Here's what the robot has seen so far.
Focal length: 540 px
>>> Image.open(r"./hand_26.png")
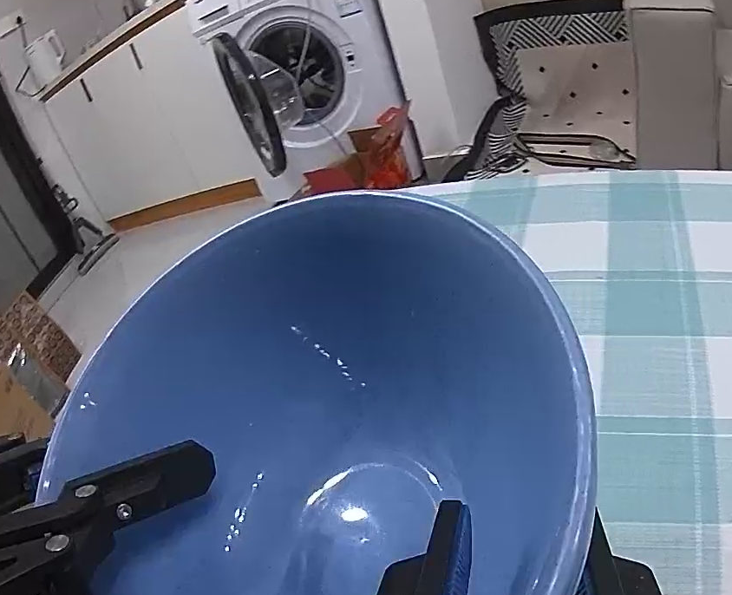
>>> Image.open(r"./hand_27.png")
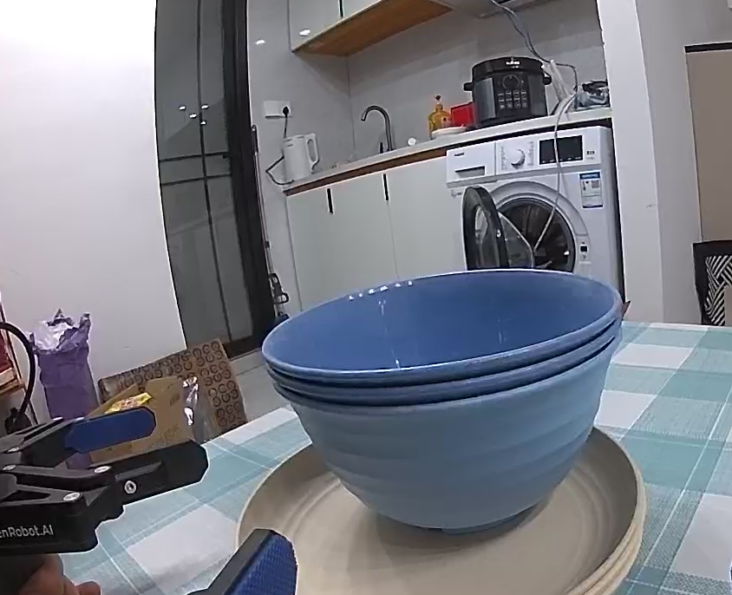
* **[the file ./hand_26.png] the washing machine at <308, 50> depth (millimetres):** 1478
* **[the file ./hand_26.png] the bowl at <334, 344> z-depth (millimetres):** 190
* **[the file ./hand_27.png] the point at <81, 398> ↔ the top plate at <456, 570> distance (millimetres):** 1389
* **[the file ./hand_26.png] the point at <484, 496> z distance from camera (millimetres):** 145
